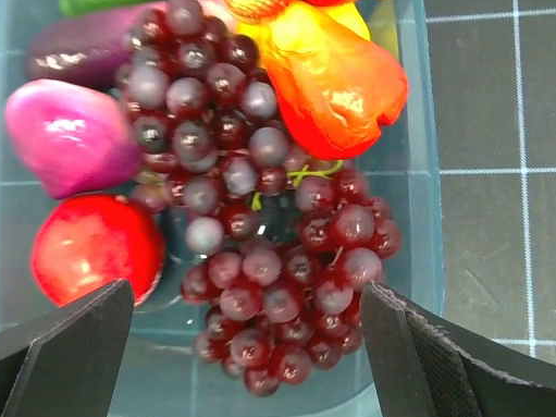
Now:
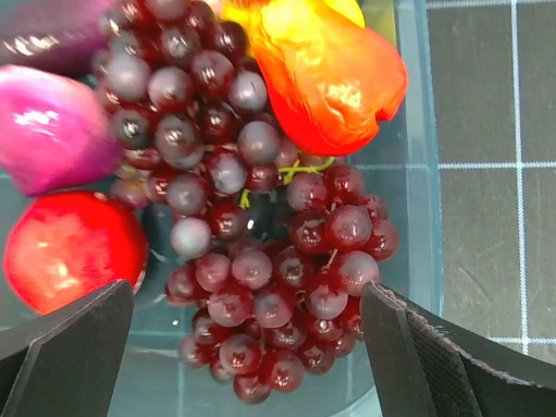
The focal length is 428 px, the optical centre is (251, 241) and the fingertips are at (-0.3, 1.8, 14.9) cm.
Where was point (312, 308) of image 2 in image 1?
[318, 303]
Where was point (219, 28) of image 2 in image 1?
[232, 42]
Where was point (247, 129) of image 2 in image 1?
[257, 134]
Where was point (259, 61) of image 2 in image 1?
[269, 72]
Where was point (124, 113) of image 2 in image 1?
[144, 120]
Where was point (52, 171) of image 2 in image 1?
[78, 175]
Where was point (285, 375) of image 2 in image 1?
[293, 368]
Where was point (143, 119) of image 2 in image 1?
[161, 125]
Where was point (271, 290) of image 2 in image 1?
[280, 286]
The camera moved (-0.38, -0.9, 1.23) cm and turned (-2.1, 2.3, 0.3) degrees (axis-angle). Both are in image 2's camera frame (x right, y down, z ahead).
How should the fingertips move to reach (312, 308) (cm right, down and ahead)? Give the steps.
In image 1: (318, 303)
Lens distortion: small
Without the rotation = (318, 303) rotated by (2.1, -2.3, -0.3) degrees = (301, 286)
Disparity in y = 286 − 308 = -22 px
Pixels from centre = 286 − 241 = 45 px
Depth = (focal length × move down − pixels from centre × move ahead) / disparity = (428 × (-0.9) − 45 × 1.23) / (-22) = (-385.2 − 55.35) / (-22) = -440.55 / (-22) = 20.0 cm
Right of the camera = (x − centre x) × depth / focal length = (312 − 251) × 20.0 / 428 = 2.9 cm
Down from the camera = (y − centre y) × depth / focal length = (308 − 241) × 20.0 / 428 = 3.1 cm
From the fingertips = (right, down, depth) − fingertips = (2.9, 3.1, 20.0) − (-0.3, 1.8, 14.9) = (3.2, 1.3, 5.1) cm
Is that point where the fingertips would close? no
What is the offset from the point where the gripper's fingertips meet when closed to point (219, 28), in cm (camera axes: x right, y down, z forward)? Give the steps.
In image 1: (232, 42)
Lens distortion: small
Without the rotation = (232, 42) rotated by (2.1, -2.3, -0.3) degrees = (213, 22)
Disparity in x = 213 − 219 = -6 px, too small to triangulate
Estimated depth ≈ 20.2 cm
Right of the camera = (x − centre x) × depth / focal length = (219 − 251) × 20.2 / 428 = -1.5 cm
Down from the camera = (y − centre y) × depth / focal length = (28 − 241) × 20.2 / 428 = -10.1 cm
From the fingertips = (right, down, depth) − fingertips = (-1.5, -10.1, 20.2) − (-0.3, 1.8, 14.9) = (-1.2, -11.9, 5.3) cm
Is that point where the fingertips would close? no
